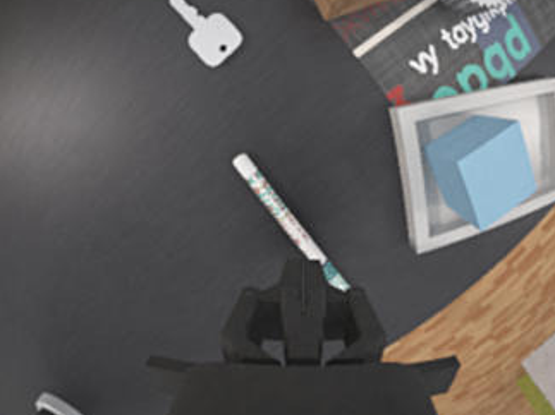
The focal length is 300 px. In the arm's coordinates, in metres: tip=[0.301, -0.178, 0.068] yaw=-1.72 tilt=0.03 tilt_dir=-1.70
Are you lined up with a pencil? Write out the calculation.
Pencil: pixel (286, 218)
Where the gripper would land: (302, 257)
Offset right in the picture ≈ -0.008 m
Offset up in the picture ≈ 0.026 m
Picture right, in the arm's axes = (cos(yaw), sin(yaw)) = (cos(-1.72), sin(-1.72)) = (-0.149, -0.989)
Picture up, in the arm's axes = (-sin(yaw), cos(yaw)) = (0.989, -0.149)
Move = offset right × picture right + offset up × picture up = -0.008 × (-0.149, -0.989) + 0.026 × (0.989, -0.149) = (0.027, 0.004) m
Target = tip + move = (0.301, -0.178) + (0.027, 0.004) = (0.328, -0.174) m
Length of the move = √(0.027² + 0.004²) = 0.027 m
Lined up (within 0.02 m)? 0.027 ≥ 0.02, so no
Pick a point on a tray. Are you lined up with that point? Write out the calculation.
Tray: pixel (536, 131)
Where the gripper would land: (302, 257)
Offset right in the picture ≈ 0.146 m
Offset up in the picture ≈ 0.072 m
Picture right, in the arm's axes = (cos(yaw), sin(yaw)) = (cos(-1.72), sin(-1.72)) = (-0.149, -0.989)
Picture up, in the arm's axes = (-sin(yaw), cos(yaw)) = (0.989, -0.149)
Move = offset right × picture right + offset up × picture up = 0.146 × (-0.149, -0.989) + 0.072 × (0.989, -0.149) = (0.049, -0.155) m
Target = tip + move = (0.301, -0.178) + (0.049, -0.155) = (0.350, -0.333) m
Length of the move = √(0.049² + (-0.155)²) = 0.163 m
Lined up (within 0.02 m)? 0.163 ≥ 0.02, so no
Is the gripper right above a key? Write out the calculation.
Key: pixel (208, 33)
Where the gripper would land: (302, 257)
Offset right in the picture ≈ -0.045 m
Offset up in the picture ≈ 0.119 m
Picture right, in the arm's axes = (cos(yaw), sin(yaw)) = (cos(-1.72), sin(-1.72)) = (-0.149, -0.989)
Picture up, in the arm's axes = (-sin(yaw), cos(yaw)) = (0.989, -0.149)
Move = offset right × picture right + offset up × picture up = -0.045 × (-0.149, -0.989) + 0.119 × (0.989, -0.149) = (0.124, 0.027) m
Target = tip + move = (0.301, -0.178) + (0.124, 0.027) = (0.425, -0.151) m
Length of the move = √(0.124² + 0.027²) = 0.127 m
Lined up (within 0.02 m)? 0.127 ≥ 0.02, so no
